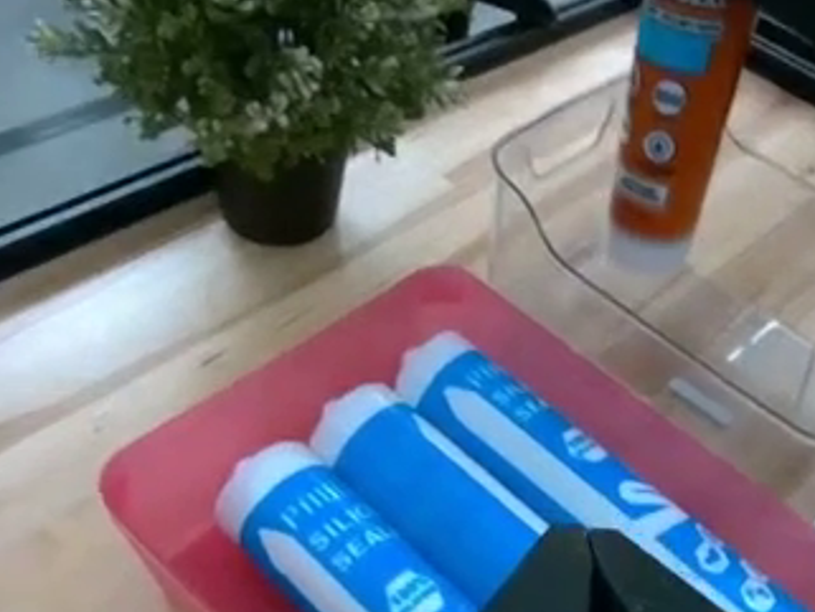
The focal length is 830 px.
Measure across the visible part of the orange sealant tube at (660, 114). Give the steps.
True size: about 4.4 cm
Edge pixels: (627, 108), (721, 127)
Size in the image = sqrt((721 - 627)^2 + (127 - 108)^2) = 96 px
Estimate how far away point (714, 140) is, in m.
0.383
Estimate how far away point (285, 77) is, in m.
0.332
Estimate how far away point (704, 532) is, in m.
0.342
